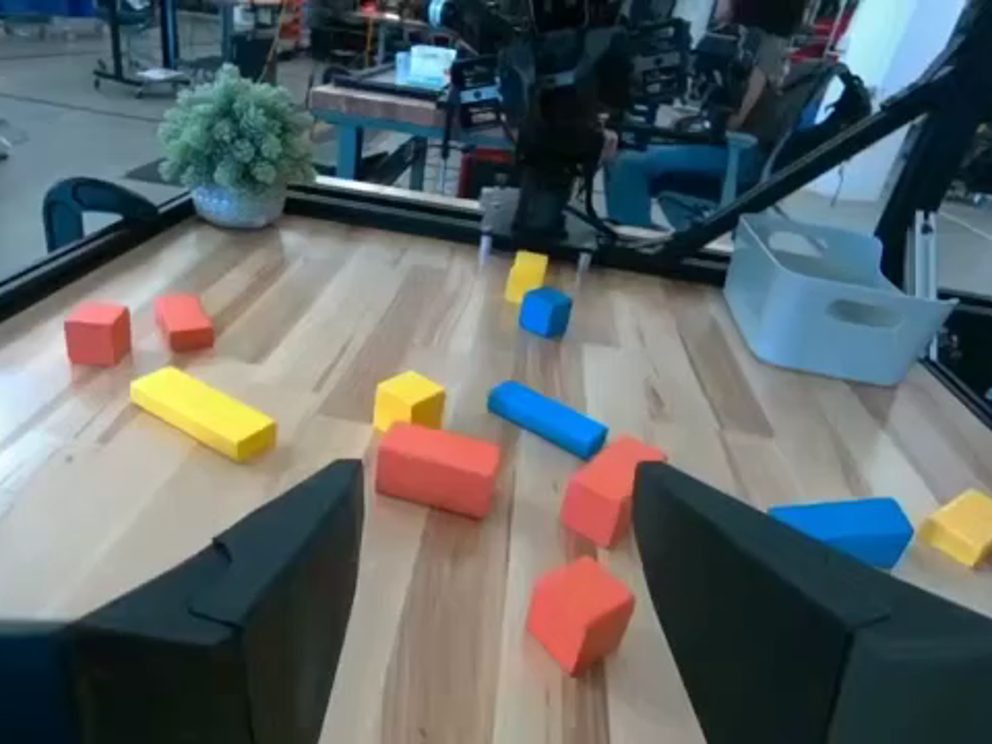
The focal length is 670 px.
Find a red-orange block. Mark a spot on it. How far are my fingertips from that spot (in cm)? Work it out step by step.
Where the fingertips would meet: pixel (511, 495), depth ≈ 11.0 cm
Red-orange block: pixel (579, 610), depth ≈ 26.7 cm
Ahead = object depth − fingertip depth = 26.7 − 11.0 = 15.7 cm
Right of the fingertips ≈ 4.2 cm
Down from the fingertips ≈ 7.4 cm
Distance = √(ahead² + right² + down²) = √(15.7² + 4.2² + 7.4²) = 17.9 cm
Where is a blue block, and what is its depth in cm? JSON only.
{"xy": [515, 401], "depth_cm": 43.4}
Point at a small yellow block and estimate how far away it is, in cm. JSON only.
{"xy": [974, 519], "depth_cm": 38.0}
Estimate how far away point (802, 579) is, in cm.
6.7
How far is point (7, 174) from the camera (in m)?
3.41
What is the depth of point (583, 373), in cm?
51.2
